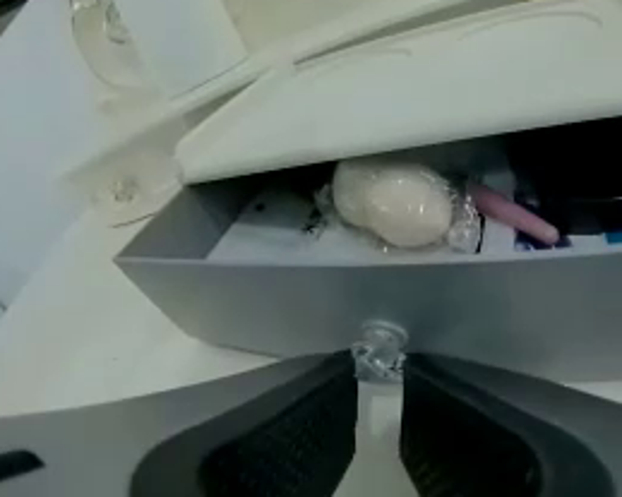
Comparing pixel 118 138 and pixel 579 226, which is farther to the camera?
pixel 118 138

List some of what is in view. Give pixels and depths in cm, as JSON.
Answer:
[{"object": "small drawer", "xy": [488, 279], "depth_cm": 9.1}]

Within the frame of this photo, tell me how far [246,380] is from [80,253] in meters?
0.380

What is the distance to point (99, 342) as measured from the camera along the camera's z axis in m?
0.243

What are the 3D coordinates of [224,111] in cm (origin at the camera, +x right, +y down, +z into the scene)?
(-5.3, -7.9, 20.5)

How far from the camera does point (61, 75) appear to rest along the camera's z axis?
38.4cm

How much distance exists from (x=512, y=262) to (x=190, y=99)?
0.282m

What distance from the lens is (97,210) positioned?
379mm

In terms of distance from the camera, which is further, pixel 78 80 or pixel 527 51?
pixel 78 80

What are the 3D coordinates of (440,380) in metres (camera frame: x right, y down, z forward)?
(0.032, 0.035, 0.088)

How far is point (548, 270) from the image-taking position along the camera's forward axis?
81mm

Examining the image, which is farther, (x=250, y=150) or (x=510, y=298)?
(x=250, y=150)

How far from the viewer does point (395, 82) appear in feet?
0.507

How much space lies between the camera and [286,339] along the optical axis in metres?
0.145

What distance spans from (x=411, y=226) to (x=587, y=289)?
0.226 ft

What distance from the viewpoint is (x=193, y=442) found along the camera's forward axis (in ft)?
0.224

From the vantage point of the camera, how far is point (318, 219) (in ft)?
0.579
